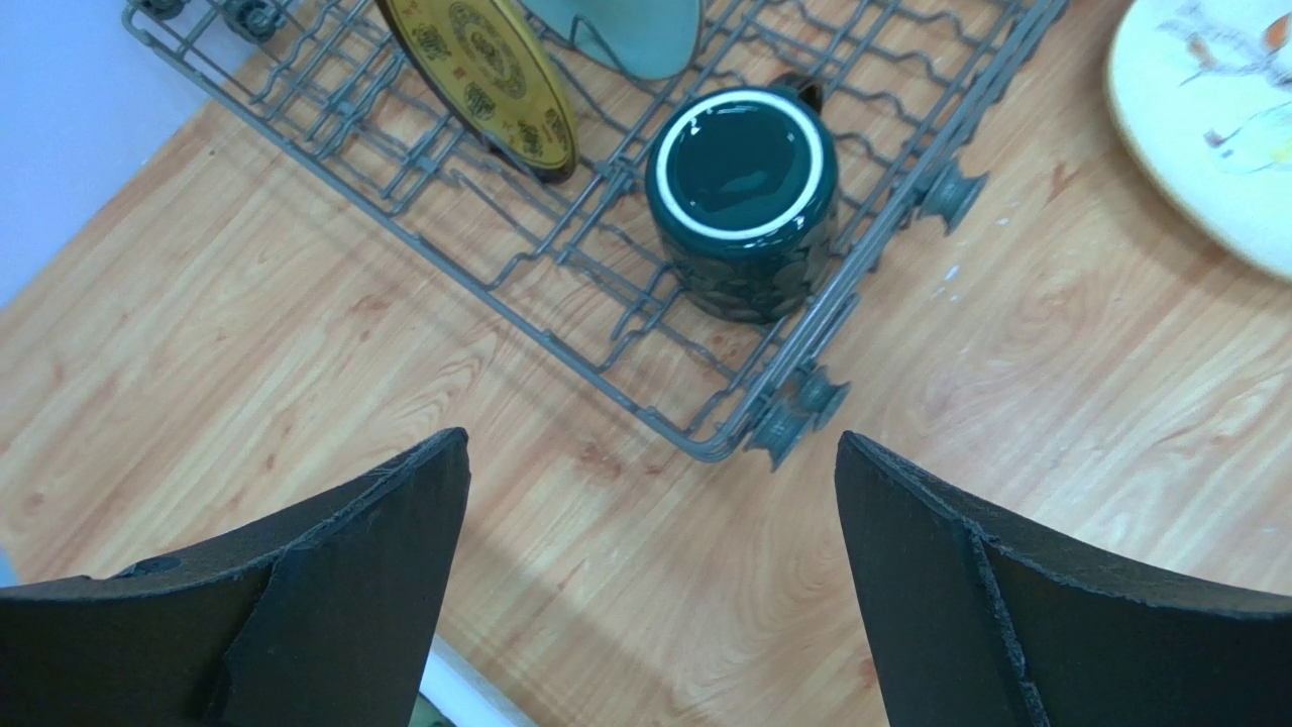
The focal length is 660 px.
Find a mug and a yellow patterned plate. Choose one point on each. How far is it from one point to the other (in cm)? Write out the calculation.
Mug: pixel (742, 168), depth: about 27.6 cm
Yellow patterned plate: pixel (472, 48), depth: about 36.3 cm
Gap across the image: about 16.7 cm
Depth gap = 36.3 - 27.6 = 8.7 cm
Straight-line distance = sqrt(gap across the image^2 + depth gap^2) = sqrt(16.7^2 + 8.7^2) = 18.8 cm
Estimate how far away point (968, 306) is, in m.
0.333
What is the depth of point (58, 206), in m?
0.469
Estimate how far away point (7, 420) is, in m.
0.457
